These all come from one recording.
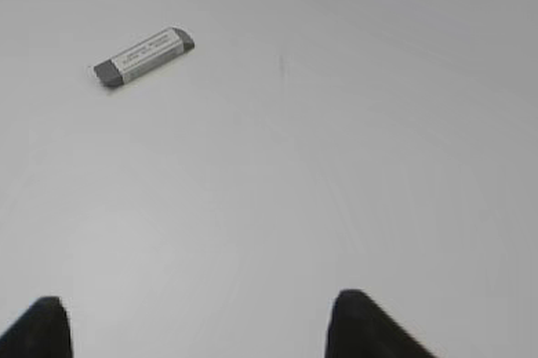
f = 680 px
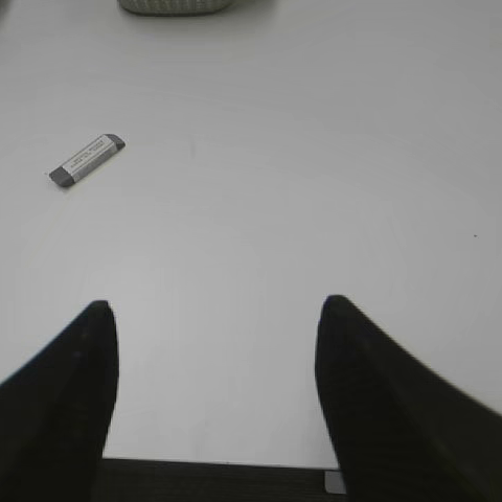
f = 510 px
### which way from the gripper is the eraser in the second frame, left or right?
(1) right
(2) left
2

